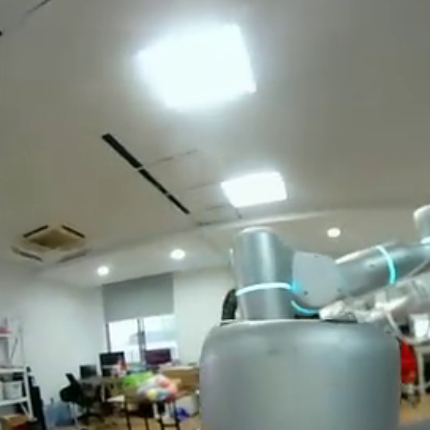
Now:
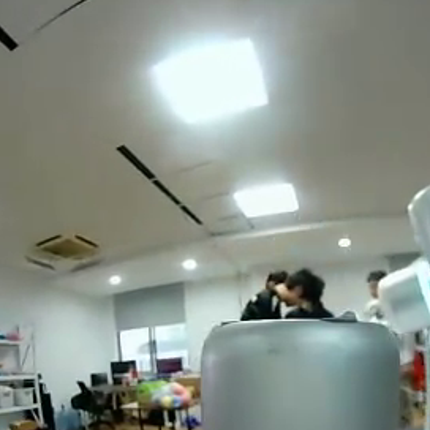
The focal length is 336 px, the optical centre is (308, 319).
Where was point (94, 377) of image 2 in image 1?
[82, 369]
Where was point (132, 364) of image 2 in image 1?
[120, 355]
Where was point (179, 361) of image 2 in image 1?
[168, 352]
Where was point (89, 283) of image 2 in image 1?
[77, 274]
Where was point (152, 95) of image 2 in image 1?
[137, 82]
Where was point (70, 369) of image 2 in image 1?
[59, 361]
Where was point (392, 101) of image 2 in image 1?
[384, 90]
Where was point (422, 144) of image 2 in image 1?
[414, 134]
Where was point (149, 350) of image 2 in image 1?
[138, 341]
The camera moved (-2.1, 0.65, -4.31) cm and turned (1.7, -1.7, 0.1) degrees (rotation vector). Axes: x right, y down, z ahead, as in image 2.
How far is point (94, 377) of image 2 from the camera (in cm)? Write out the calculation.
Match in image 1: (82, 369)
Lens distortion: too large to triangulate
Estimated depth ≈ 456.6 cm
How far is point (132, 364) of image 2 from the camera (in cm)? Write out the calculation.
Match in image 1: (120, 355)
Lens distortion: too large to triangulate
Estimated depth ≈ 486.5 cm
